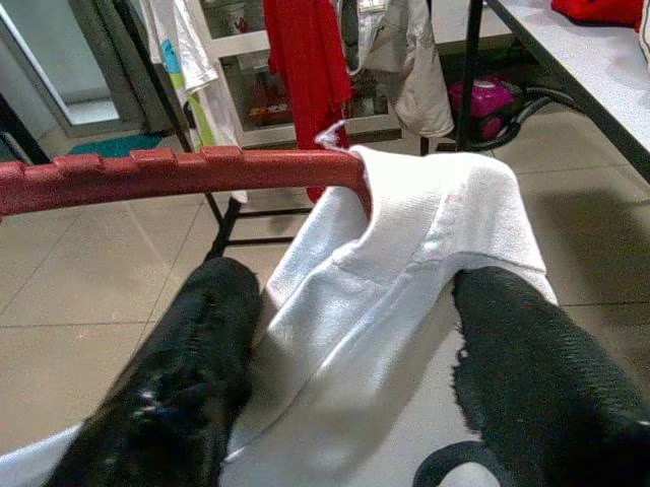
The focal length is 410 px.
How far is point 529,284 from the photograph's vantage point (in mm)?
86

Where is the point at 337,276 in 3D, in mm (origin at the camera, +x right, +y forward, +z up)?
(2, 85, -8)

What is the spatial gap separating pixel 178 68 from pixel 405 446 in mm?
1127

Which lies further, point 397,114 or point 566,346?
point 397,114

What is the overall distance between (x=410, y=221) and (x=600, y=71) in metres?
0.39

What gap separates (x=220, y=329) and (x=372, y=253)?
0.03 m

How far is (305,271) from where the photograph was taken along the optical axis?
92 millimetres

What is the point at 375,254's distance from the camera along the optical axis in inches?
3.24

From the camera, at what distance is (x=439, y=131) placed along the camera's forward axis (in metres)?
0.93

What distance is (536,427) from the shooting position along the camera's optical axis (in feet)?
0.20

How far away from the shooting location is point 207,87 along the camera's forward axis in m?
0.90

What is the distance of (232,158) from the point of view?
6.6cm

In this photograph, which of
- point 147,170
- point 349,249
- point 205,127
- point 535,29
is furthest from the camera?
point 205,127

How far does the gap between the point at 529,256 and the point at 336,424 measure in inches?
2.38

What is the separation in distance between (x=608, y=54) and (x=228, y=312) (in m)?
0.45

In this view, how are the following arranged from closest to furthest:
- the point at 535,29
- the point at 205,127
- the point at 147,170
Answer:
the point at 147,170 → the point at 535,29 → the point at 205,127

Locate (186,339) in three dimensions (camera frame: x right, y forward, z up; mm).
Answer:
(-22, 65, -16)

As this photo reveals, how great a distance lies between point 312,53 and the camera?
2.755 feet

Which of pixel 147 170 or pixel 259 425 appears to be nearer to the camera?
pixel 147 170

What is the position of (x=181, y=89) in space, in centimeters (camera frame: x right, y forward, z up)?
(-38.4, 108.0, 39.1)

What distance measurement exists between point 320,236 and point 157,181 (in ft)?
0.12

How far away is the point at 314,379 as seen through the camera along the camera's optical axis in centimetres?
9.0

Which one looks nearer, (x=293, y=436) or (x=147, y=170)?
(x=147, y=170)
